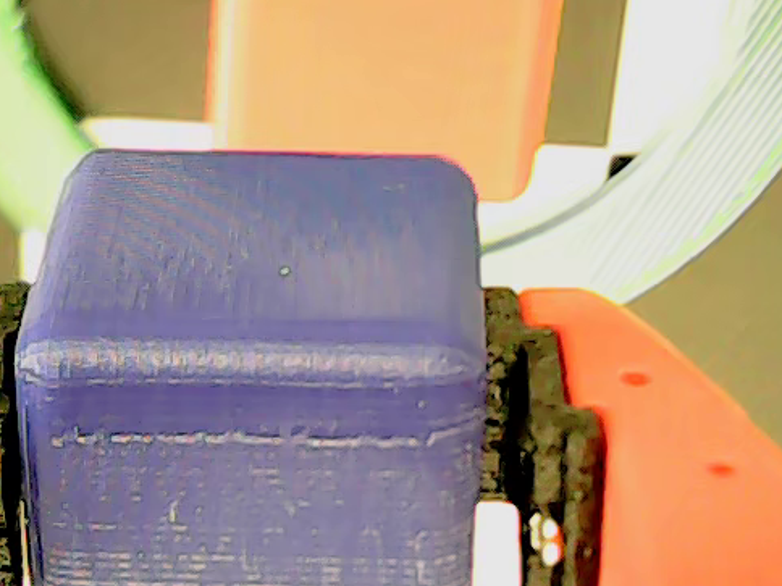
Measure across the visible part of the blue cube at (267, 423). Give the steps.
Actual span ≈ 4.5 cm
Edges: (19, 421), (483, 426)
Span in the image = √((483 - 19)² + (426 - 421)²) = 464 px
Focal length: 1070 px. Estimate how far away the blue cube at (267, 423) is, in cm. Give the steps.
Distance = focal length · actual span / span in the image = 1070 · 4.5 / 464 = 10.4 cm
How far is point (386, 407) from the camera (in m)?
0.100
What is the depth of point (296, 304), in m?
0.103
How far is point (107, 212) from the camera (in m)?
0.112
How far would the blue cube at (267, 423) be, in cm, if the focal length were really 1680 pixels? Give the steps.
Distance = focal length · actual span / span in the image = 1680 · 4.5 / 464 = 16.3 cm
